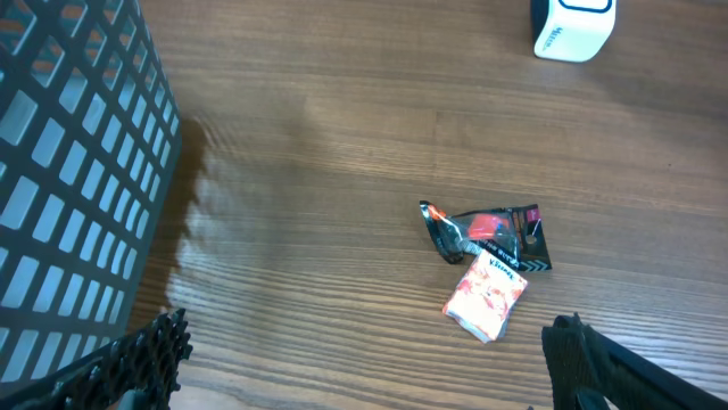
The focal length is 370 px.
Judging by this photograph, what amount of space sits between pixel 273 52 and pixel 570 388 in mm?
496

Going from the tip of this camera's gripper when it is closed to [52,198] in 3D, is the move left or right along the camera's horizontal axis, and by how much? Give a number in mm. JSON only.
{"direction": "left", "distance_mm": 177}

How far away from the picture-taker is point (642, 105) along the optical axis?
500mm

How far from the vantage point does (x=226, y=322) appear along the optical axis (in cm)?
35.2

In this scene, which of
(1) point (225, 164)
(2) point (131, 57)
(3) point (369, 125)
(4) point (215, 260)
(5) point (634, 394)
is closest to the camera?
(5) point (634, 394)

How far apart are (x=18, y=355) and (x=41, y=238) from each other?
6.5 centimetres

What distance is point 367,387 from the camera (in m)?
0.340

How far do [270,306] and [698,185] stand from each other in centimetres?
53.4

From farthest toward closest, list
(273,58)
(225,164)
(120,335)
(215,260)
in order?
(273,58), (225,164), (215,260), (120,335)

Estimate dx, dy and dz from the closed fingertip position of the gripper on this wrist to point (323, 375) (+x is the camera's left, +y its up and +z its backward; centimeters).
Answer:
(3.7, -12.3, -24.6)

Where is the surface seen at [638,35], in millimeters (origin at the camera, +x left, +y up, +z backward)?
(-415, 258, -553)

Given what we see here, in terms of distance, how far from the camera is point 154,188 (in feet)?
1.136

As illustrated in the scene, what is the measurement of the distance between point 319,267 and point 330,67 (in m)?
0.264

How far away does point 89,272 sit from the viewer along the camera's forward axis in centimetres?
25.5

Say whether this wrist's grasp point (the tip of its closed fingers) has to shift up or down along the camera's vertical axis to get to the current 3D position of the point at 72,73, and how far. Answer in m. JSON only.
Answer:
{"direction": "up", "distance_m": 0.111}

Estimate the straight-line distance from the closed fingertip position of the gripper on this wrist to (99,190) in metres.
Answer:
0.246

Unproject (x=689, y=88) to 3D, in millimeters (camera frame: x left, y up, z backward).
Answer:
(-462, 168, -519)

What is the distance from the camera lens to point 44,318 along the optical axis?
21.6cm

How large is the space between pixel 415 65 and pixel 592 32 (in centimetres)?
23.1

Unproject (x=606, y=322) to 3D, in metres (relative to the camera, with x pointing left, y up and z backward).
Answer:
(-0.252, -0.121, -0.380)

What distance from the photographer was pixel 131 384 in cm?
7.7

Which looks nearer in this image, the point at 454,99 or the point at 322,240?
the point at 322,240

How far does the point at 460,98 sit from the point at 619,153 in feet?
0.700

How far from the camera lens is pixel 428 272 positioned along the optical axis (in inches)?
15.18

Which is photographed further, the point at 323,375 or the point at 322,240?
the point at 322,240

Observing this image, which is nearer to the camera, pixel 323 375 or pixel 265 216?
pixel 323 375

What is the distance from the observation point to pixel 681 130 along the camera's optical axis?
48.8cm
